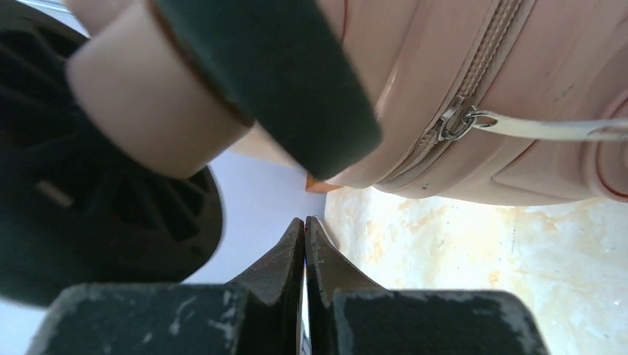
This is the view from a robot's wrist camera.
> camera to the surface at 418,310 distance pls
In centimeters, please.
3.2
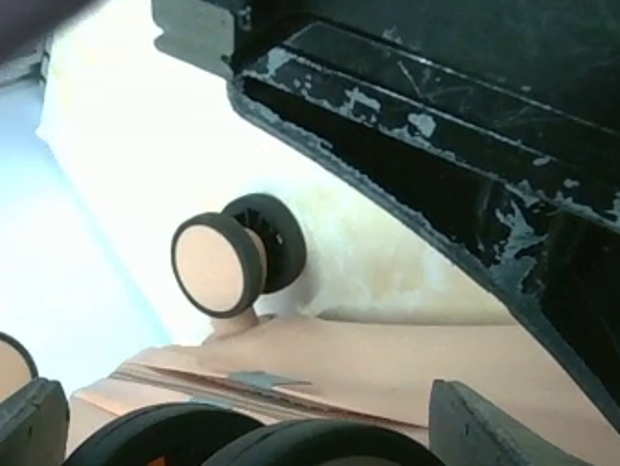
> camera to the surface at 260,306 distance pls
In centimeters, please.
45.4
